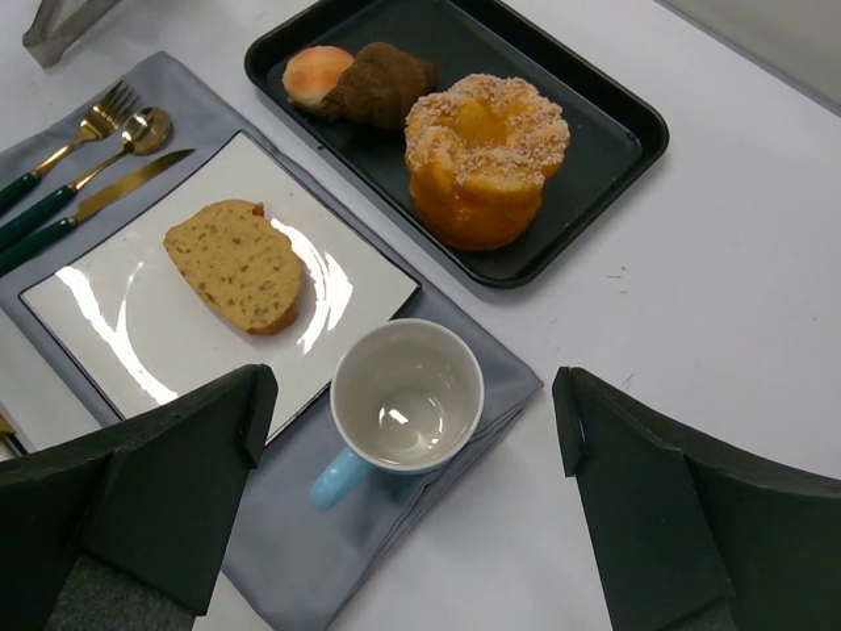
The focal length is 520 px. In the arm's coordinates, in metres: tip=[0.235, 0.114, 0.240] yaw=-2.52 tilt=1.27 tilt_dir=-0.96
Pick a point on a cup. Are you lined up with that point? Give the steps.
Cup: pixel (405, 395)
Going straight down, the gripper lands at: (415, 462)
Offset right in the image: about -0.008 m
Offset up in the image: about 0.045 m
Image right, in the arm's axes = (cos(yaw), sin(yaw)) = (cos(-2.52), sin(-2.52)) = (-0.813, -0.582)
Image up, in the arm's axes = (-sin(yaw), cos(yaw)) = (0.582, -0.813)
Move = offset right * image right + offset up * image up = -0.008 * (-0.813, -0.582) + 0.045 * (0.582, -0.813) = (0.033, -0.032) m
Target = tip + move = (0.235, 0.114) + (0.033, -0.032) = (0.268, 0.082) m
Distance to move = sqrt(0.033^2 + (-0.032)^2) = 0.046 m
Lined up (within 0.02 m)? 0.046 >= 0.02, so no
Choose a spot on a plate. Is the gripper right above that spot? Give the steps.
Plate: pixel (112, 329)
Going straight down, the gripper lands at: (415, 462)
Offset right in the image: about -0.226 m
Offset up in the image: about 0.093 m
Image right, in the arm's axes = (cos(yaw), sin(yaw)) = (cos(-2.52), sin(-2.52)) = (-0.813, -0.582)
Image up, in the arm's axes = (-sin(yaw), cos(yaw)) = (0.582, -0.813)
Move = offset right * image right + offset up * image up = -0.226 * (-0.813, -0.582) + 0.093 * (0.582, -0.813) = (0.238, 0.056) m
Target = tip + move = (0.235, 0.114) + (0.238, 0.056) = (0.473, 0.170) m
Distance to move = sqrt(0.238^2 + 0.056^2) = 0.244 m
Lined up (within 0.02 m)? 0.244 >= 0.02, so no
